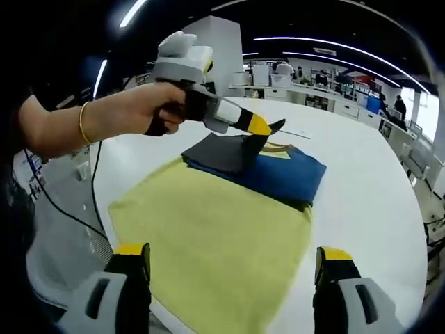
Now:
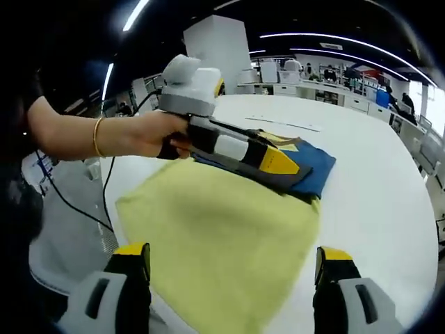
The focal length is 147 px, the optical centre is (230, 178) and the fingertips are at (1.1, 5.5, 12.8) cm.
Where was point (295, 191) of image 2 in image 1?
[288, 198]
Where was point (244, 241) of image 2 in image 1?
[240, 246]
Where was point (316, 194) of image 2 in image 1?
[308, 202]
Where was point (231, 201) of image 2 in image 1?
[226, 208]
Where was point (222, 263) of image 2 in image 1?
[220, 267]
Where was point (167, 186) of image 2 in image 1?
[161, 190]
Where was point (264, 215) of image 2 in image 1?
[259, 222]
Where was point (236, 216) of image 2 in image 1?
[231, 221]
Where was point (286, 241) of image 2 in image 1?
[281, 246]
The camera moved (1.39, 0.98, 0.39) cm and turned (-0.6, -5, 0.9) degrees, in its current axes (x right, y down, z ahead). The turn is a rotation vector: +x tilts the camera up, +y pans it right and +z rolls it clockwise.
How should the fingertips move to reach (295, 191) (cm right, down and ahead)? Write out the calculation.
In image 1: (288, 198)
Lens distortion: small
Without the rotation = (288, 198) rotated by (0.6, 5, -0.9) degrees = (304, 196)
Parallax in x = 304 − 295 = 9 px, too small to triangulate
Depth ≈ 22.4 cm
Right of the camera ≈ 10.8 cm
Down from the camera ≈ 2.0 cm
Offset = (right, down, depth) − fingertips = (10.8, 2.0, 22.4) − (1.1, 5.5, 12.8) = (9.7, -3.5, 9.6) cm
Between the fingers? no
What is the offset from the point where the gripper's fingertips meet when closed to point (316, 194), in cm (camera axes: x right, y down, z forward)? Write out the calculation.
In image 1: (308, 202)
Lens distortion: too large to triangulate
Depth ≈ 20.0 cm
Right of the camera ≈ 13.5 cm
Down from the camera ≈ 2.5 cm
Offset = (right, down, depth) − fingertips = (13.5, 2.5, 20.0) − (1.1, 5.5, 12.8) = (12.4, -3.0, 7.2) cm
Between the fingers? no
